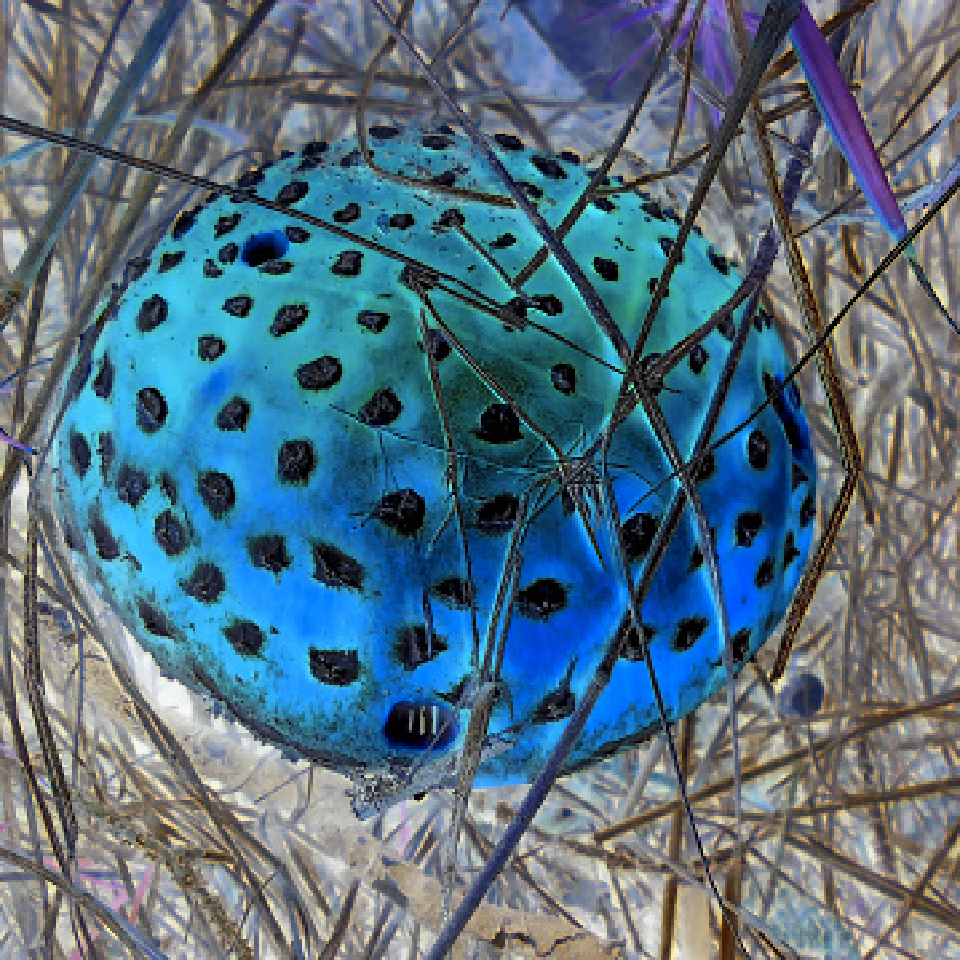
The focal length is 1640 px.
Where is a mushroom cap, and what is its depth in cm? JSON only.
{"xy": [426, 463], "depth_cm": 20.5}
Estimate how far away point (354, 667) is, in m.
0.21
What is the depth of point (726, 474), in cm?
22.0
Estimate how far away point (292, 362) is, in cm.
20.8
